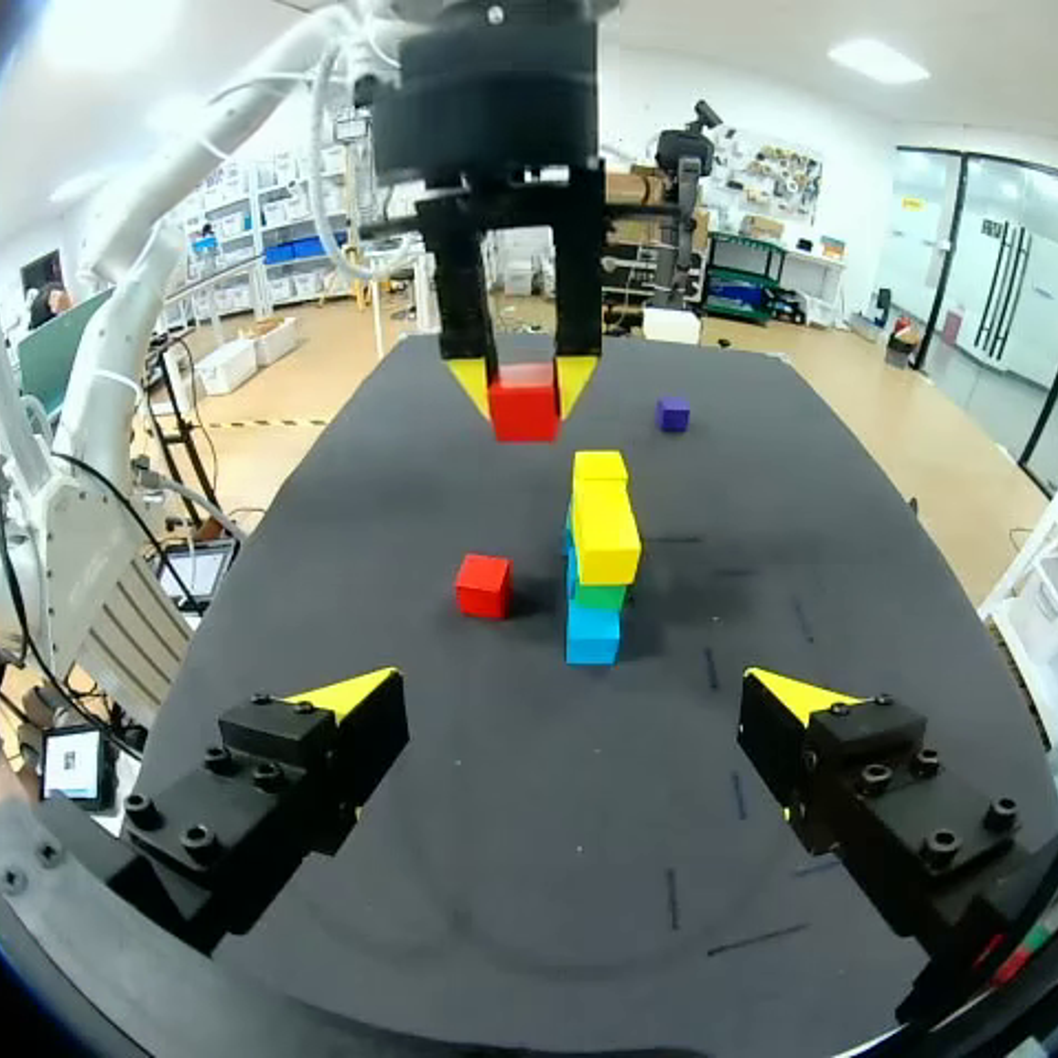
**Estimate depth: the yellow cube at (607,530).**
25 cm

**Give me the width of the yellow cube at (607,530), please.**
3 cm

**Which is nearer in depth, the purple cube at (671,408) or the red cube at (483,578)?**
the red cube

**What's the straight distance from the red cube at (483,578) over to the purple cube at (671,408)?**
31 cm

